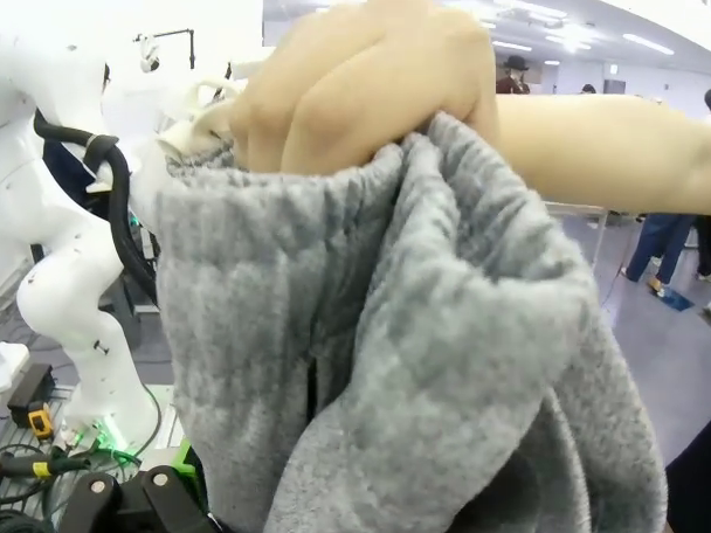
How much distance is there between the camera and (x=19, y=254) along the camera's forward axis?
8.622ft

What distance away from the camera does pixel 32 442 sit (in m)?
0.616

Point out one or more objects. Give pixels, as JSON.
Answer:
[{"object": "pants", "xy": [420, 376]}]

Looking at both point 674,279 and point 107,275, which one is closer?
point 107,275

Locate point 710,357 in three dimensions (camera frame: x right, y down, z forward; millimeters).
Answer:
(2332, 568, 2027)

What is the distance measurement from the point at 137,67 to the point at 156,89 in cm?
19.1

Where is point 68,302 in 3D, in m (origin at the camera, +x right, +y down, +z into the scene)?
(-0.410, 0.048, 0.508)

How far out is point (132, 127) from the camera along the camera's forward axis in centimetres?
217.7

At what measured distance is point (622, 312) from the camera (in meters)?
2.547

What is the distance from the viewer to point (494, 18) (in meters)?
4.839

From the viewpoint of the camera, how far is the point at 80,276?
53.4 cm

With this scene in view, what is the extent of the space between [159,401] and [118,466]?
201 millimetres

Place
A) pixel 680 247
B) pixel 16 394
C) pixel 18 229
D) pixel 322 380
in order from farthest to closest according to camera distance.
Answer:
pixel 680 247
pixel 16 394
pixel 18 229
pixel 322 380

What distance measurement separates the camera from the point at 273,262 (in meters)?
0.080

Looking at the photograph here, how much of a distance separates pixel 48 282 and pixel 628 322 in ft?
9.875

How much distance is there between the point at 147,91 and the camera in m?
2.125

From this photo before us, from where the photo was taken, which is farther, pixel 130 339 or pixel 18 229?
pixel 130 339

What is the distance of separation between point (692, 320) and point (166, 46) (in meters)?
3.955
